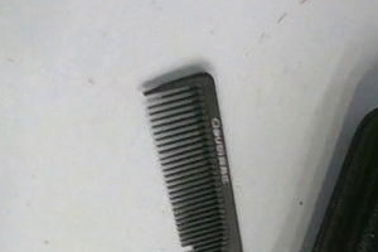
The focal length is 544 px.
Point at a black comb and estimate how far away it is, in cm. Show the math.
Location: (205, 234)
Opposite edges: (180, 244), (238, 232)
Apparent size = √((238 - 180)² + (244 - 232)²) = 59 px
Actual size ≈ 2.8 cm
Distance from the camera = focal length · actual size / apparent size = 544 · 2.8 / 59 = 25.8 cm
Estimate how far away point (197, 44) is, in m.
0.213
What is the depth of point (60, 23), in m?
0.197
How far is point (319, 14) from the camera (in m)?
0.221
